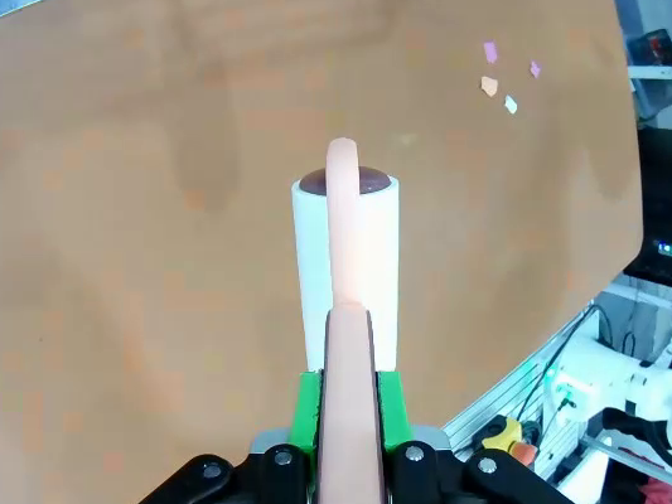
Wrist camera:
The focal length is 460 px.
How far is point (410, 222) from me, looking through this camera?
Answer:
18.8 inches.
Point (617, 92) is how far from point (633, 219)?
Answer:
10.4 inches.
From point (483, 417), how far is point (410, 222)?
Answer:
18.9 inches.
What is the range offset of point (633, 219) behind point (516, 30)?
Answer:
10.6 inches.
